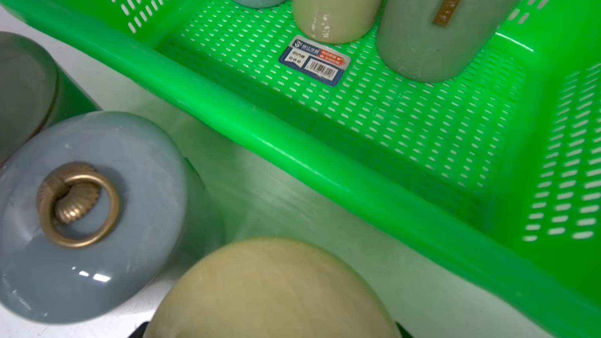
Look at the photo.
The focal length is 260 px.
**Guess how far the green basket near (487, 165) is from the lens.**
188 mm.

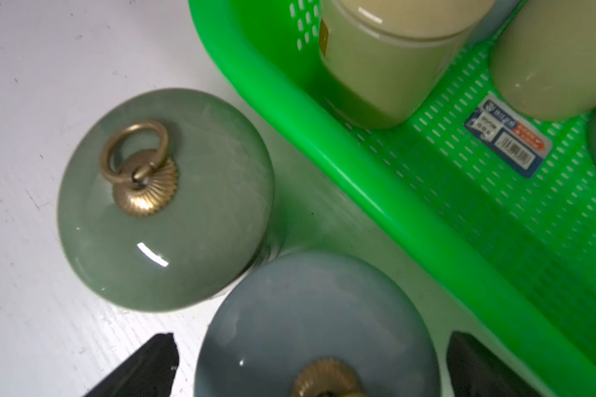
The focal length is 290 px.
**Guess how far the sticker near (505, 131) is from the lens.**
202 mm.

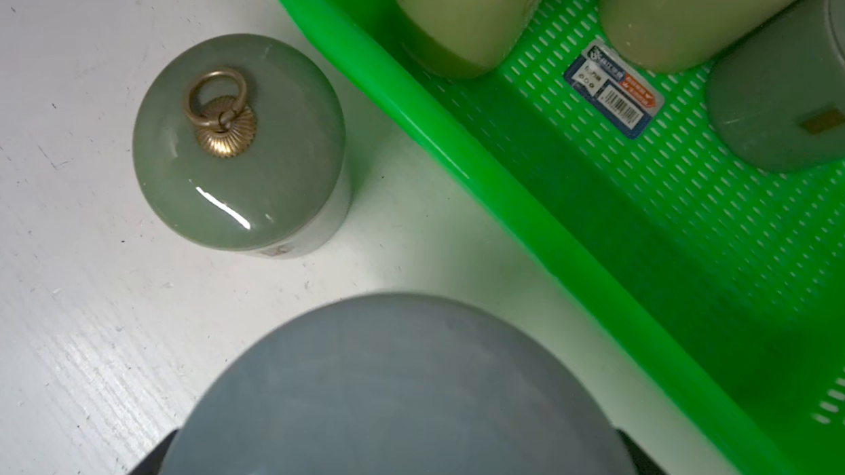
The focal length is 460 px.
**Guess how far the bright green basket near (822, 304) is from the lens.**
254 mm.

